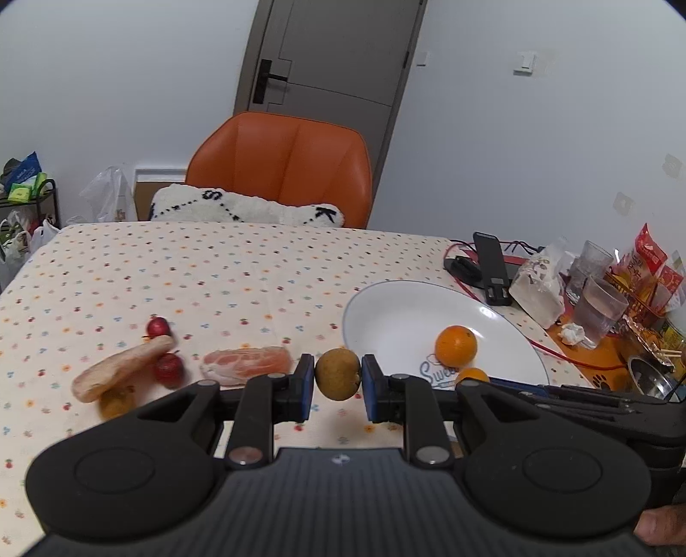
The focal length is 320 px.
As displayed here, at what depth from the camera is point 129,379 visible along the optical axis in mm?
197

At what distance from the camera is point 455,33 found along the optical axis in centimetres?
109.4

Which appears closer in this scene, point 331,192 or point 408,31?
point 331,192

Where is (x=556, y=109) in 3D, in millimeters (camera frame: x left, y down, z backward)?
(-708, -580, -743)

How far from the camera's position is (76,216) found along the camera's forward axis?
126.5 centimetres

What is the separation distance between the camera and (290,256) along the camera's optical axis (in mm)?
417

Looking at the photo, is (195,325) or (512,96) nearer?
(195,325)

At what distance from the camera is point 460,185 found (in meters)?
1.220

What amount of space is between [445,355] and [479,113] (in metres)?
1.196

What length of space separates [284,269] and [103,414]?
0.268 meters

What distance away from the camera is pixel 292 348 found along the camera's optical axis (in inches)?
10.66

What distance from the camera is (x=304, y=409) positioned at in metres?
0.103

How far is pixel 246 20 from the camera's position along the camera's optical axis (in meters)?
1.085

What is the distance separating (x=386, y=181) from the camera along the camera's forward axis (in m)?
1.747

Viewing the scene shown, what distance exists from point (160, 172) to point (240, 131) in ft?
3.092

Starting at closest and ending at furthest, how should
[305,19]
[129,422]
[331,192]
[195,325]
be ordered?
[129,422], [195,325], [331,192], [305,19]

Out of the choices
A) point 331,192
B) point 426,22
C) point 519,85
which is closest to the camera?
point 331,192

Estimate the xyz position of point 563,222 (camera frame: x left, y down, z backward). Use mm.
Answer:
(-692, -200, -801)

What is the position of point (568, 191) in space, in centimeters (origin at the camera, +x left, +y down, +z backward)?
(-70.5, -29.5, -76.7)

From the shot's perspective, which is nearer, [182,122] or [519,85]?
[519,85]

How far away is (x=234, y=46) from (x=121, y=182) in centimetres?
83.9

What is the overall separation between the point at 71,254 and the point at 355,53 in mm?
1636

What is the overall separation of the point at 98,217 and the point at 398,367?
152.7 cm
